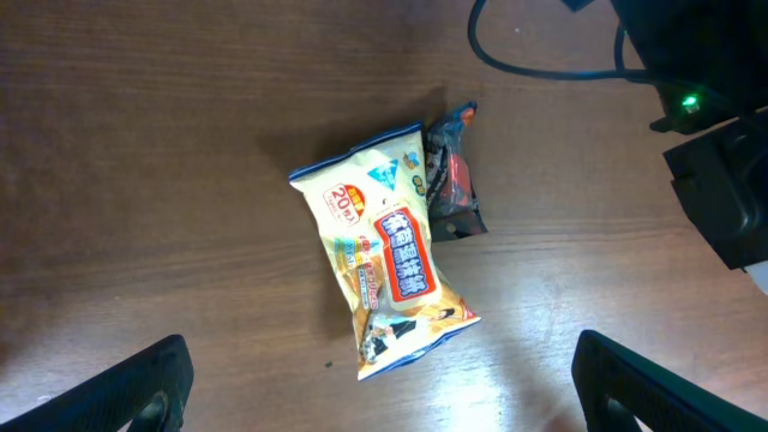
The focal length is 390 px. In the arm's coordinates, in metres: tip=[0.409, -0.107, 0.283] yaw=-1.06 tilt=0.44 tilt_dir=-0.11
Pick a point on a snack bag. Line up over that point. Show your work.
Snack bag: at (364, 187)
Going straight down, the gripper lands at: (305, 220)
Offset right in the picture ~ 0.052 m
Offset up in the picture ~ 0.033 m
Picture right, in the arm's axes = (cos(yaw), sin(yaw)) = (cos(-1.06), sin(-1.06)) = (0.489, -0.872)
Picture up, in the arm's axes = (-sin(yaw), cos(yaw)) = (0.872, 0.489)
Move = offset right * picture right + offset up * picture up = 0.052 * (0.489, -0.872) + 0.033 * (0.872, 0.489) = (0.054, -0.029) m
Target = tip + move = (0.409, -0.107) + (0.054, -0.029) = (0.463, -0.136) m
Length of the move = sqrt(0.054**2 + (-0.029)**2) = 0.061 m
Lined up before the move (within 0.02 m)? 0.061 >= 0.02, so no
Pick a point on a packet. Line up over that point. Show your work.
Packet: at (451, 199)
Going straight down, the gripper lands at: (305, 220)
Offset right in the picture ~ 0.137 m
Offset up in the picture ~ 0.022 m
Picture right, in the arm's axes = (cos(yaw), sin(yaw)) = (cos(-1.06), sin(-1.06)) = (0.489, -0.872)
Picture up, in the arm's axes = (-sin(yaw), cos(yaw)) = (0.872, 0.489)
Move = offset right * picture right + offset up * picture up = 0.137 * (0.489, -0.872) + 0.022 * (0.872, 0.489) = (0.086, -0.109) m
Target = tip + move = (0.409, -0.107) + (0.086, -0.109) = (0.495, -0.216) m
Length of the move = sqrt(0.086**2 + (-0.109)**2) = 0.139 m
Lined up before the move (within 0.02 m)? 0.139 >= 0.02, so no
